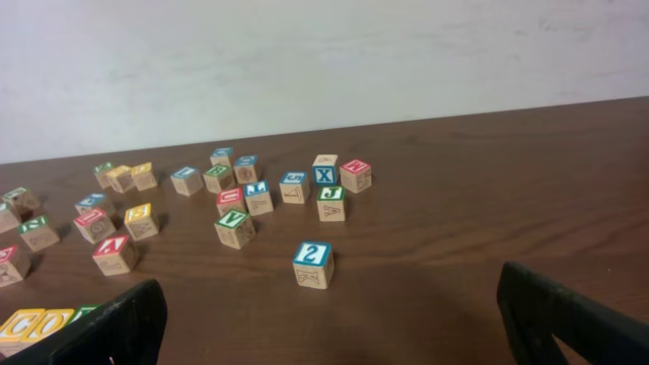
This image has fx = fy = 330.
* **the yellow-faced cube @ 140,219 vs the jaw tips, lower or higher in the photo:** higher
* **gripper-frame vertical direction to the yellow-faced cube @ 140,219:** down
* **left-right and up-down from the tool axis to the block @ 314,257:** 0.7 cm left / 11.6 cm down
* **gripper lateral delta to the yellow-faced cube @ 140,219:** 21.9 cm left
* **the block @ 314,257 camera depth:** 30.0 cm
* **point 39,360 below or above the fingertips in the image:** below
